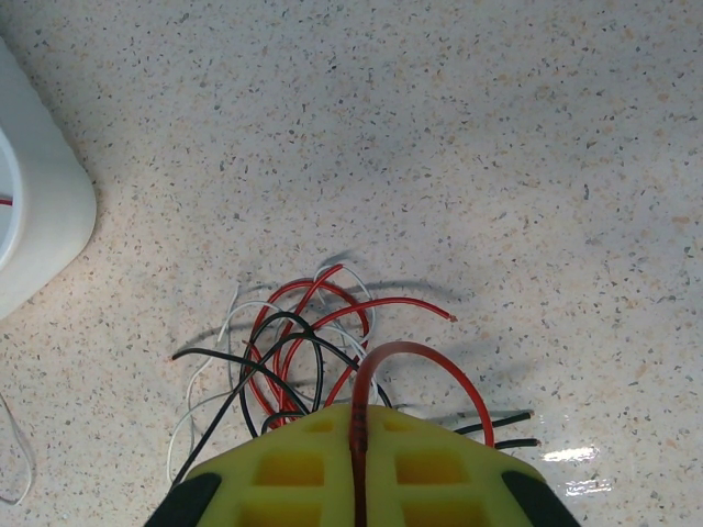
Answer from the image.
the spot at [576, 19] / the table at [494, 144] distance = 7.3 cm
the spot at [191, 415] to the spot at [110, 284] straight line = 9.9 cm
the spot at [576, 19] depth from viewpoint = 21.6 cm
spatial distance the spot at [282, 455] to the spot at [643, 413] = 21.3 cm
the spot at [643, 413] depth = 21.1 cm
the table at [494, 144] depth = 22.5 cm
the spot at [282, 455] camera range = 7.1 cm
est. distance the spot at [672, 478] to the spot at [314, 199] = 23.1 cm
